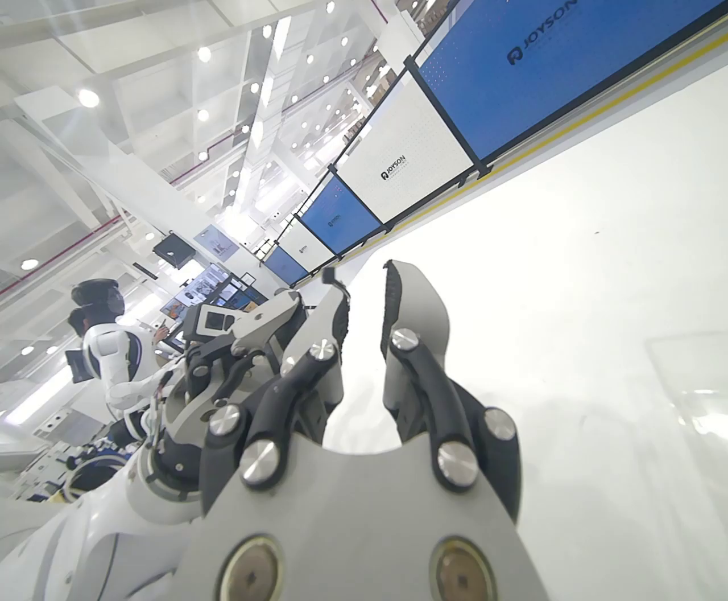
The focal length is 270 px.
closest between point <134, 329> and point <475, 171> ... point <134, 329>
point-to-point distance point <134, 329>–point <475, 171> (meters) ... 2.68
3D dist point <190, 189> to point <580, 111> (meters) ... 6.22
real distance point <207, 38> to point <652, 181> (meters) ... 5.45
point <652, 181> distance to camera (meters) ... 0.24
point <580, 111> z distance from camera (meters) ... 1.59
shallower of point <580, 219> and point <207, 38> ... point <580, 219>
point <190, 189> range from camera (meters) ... 5.21
